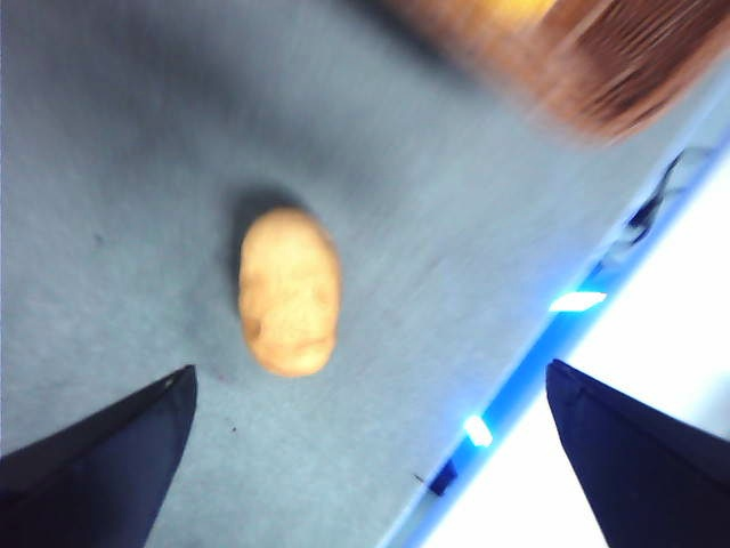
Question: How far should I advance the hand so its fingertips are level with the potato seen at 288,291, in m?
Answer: 0.154 meters more.

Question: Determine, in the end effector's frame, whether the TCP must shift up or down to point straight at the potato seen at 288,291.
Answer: For pointing at the potato seen at 288,291, the required vertical shift in gripper coordinates is down.

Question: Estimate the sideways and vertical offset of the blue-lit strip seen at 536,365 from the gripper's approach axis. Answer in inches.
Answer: Move the gripper 4.4 inches right and 4.4 inches down.

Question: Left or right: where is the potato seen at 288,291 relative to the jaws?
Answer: Left, no doubt.

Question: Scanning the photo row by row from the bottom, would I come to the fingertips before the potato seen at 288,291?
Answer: Yes.

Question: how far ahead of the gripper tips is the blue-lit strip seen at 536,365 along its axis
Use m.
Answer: 0.199 meters more.

